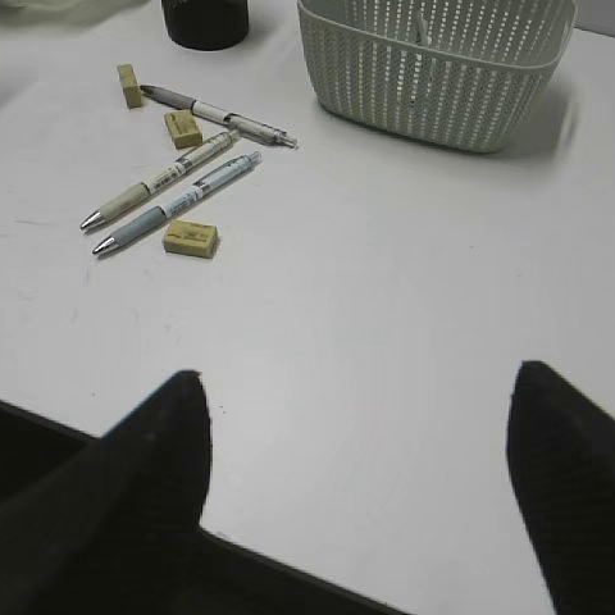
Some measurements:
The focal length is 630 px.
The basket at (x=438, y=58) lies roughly thirty-eight centimetres from the fingertips.
